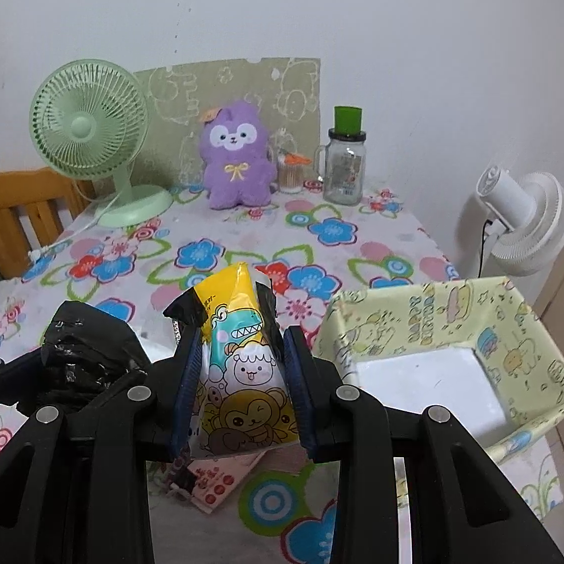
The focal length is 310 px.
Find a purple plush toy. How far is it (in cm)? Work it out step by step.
Position in the image: (232, 145)
Edges: (203, 159), (266, 151)
Apparent span = √((266 - 203)² + (159 - 151)²) = 64 px
Physical span ≈ 12.3 cm
Distance from the camera = focal length × physical span / apparent span = 310 × 12.3 / 64 = 59.6 cm
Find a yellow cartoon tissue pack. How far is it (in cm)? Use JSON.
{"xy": [243, 412], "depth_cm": 9.7}
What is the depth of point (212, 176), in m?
0.569
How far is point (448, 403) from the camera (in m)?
0.219
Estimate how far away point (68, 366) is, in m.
0.112
